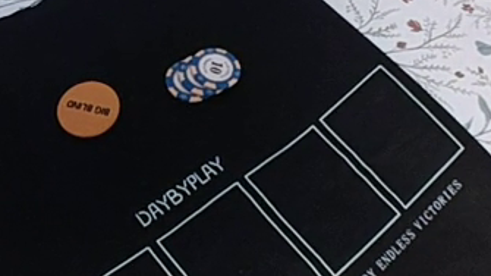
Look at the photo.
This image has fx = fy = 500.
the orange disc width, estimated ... 48 mm
